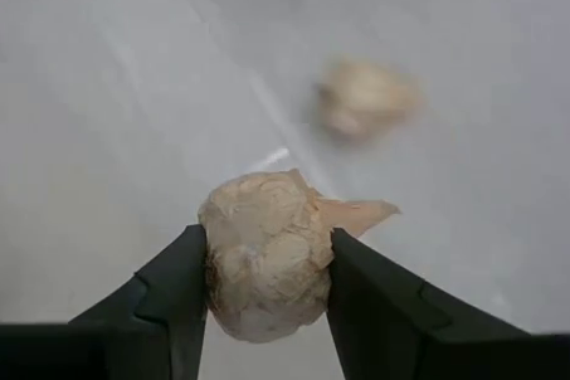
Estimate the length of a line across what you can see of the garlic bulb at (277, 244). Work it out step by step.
Actual size ~ 3.4 cm
Endpoints: (210, 195), (330, 283)
Size in the image = sqrt((330 - 210)**2 + (283 - 195)**2) = 149 px
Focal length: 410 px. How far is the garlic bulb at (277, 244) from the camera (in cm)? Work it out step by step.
Depth = focal length * actual size / size in the image = 410 * 3.4 / 149 = 9.4 cm
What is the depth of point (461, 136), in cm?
24.5
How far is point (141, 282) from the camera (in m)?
0.072
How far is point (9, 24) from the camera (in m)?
0.251
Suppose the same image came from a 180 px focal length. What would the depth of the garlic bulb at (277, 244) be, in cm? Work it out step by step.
Depth = focal length * actual size / size in the image = 180 * 3.4 / 149 = 4.1 cm
